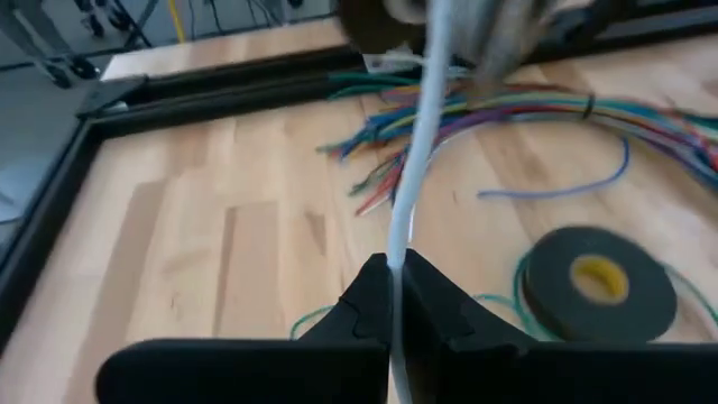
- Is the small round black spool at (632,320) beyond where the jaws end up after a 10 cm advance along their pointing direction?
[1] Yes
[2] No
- 2
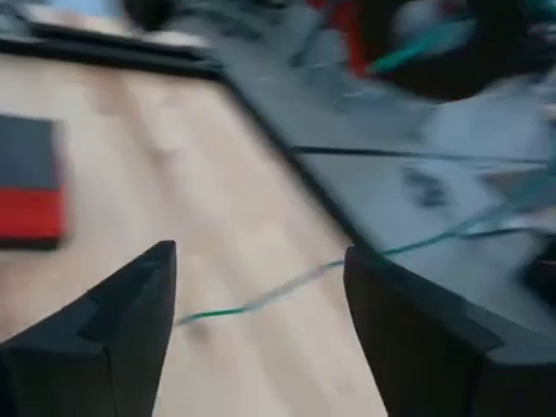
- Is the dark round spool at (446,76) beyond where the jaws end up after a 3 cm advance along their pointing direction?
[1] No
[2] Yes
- 2
